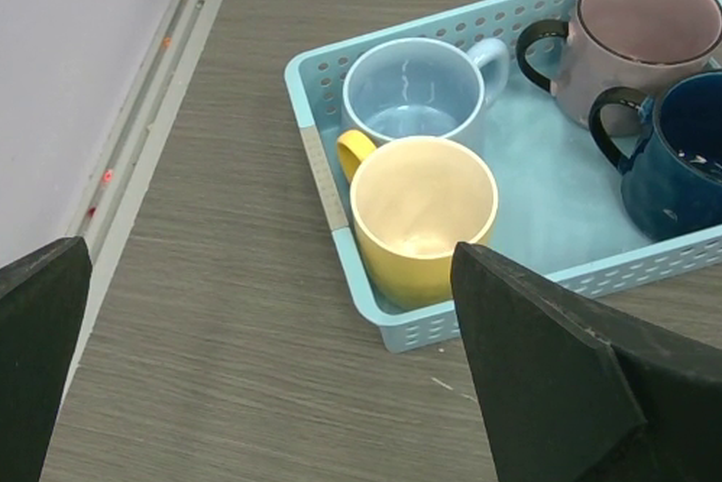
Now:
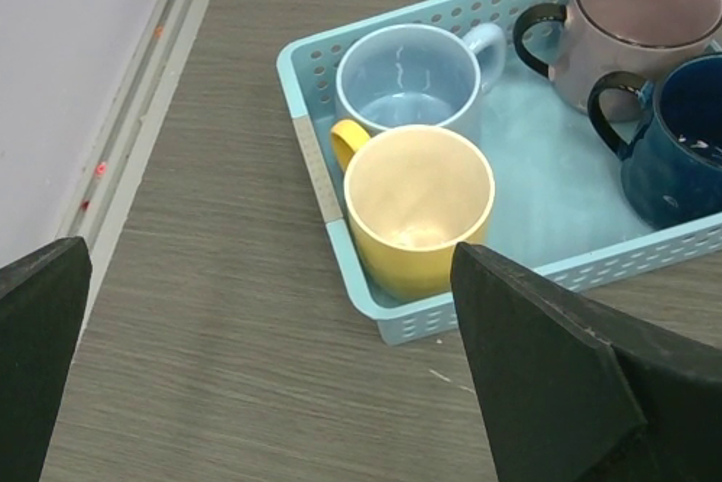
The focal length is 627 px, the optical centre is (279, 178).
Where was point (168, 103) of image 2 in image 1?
[176, 112]
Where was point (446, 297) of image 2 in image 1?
[448, 304]
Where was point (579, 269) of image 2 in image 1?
[580, 280]
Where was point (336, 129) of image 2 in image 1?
[342, 139]
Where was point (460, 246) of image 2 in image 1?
on the gripper
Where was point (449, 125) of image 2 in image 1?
[453, 137]
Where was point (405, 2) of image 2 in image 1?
[411, 16]
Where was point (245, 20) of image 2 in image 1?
[252, 32]
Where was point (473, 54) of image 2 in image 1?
[477, 68]
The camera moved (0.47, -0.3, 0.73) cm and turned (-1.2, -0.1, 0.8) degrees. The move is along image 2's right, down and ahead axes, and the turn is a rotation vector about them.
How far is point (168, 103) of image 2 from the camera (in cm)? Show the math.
Match in image 1: (176, 112)
Lens distortion: small
Corrected for the turn = (176, 112) rotated by (1.2, 0.1, -0.8) degrees = (176, 100)
Disparity in x = 176 - 168 = 8 px, too small to triangulate
Depth by eye: about 54.1 cm
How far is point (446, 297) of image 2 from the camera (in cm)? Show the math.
Match in image 1: (448, 304)
Lens distortion: small
Corrected for the turn = (448, 304) rotated by (1.2, 0.1, -0.8) degrees = (450, 288)
Disparity in y = 288 - 297 = -9 px, too small to triangulate
Depth by eye: about 32.5 cm
